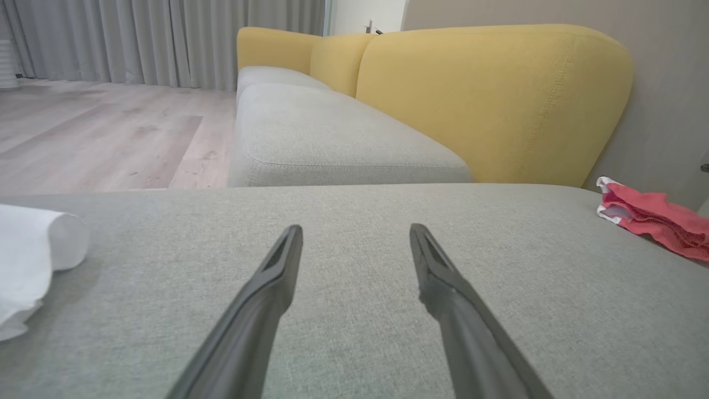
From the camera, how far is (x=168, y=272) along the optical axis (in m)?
0.169

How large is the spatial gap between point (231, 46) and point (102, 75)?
1.359m

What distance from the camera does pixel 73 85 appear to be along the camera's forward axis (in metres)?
2.410

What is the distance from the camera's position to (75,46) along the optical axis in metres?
2.496

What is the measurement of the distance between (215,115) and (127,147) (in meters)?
0.872

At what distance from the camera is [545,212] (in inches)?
13.53

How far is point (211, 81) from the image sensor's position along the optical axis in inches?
121.05

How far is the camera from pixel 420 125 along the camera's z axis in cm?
96.5

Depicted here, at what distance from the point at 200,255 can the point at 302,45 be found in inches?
108.36

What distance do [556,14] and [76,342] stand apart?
4.017 ft

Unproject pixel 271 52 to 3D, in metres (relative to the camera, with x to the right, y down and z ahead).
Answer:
(-0.771, -1.462, 2.471)

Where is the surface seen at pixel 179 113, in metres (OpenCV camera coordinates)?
(-1.321, -0.736, 2.002)

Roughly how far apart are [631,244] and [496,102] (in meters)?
0.491

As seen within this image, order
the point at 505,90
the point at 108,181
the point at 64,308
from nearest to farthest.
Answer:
the point at 64,308, the point at 505,90, the point at 108,181

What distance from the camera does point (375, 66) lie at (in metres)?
1.296

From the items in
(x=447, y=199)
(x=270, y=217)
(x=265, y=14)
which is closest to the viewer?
(x=270, y=217)

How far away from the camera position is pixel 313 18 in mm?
3142

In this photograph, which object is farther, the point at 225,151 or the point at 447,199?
the point at 225,151

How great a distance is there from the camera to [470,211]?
0.310 meters

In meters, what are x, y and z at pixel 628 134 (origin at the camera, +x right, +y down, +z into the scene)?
(0.709, -0.198, 0.666)

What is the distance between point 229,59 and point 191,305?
364.3 cm

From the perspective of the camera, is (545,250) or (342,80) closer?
(545,250)

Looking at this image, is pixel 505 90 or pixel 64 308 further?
pixel 505 90
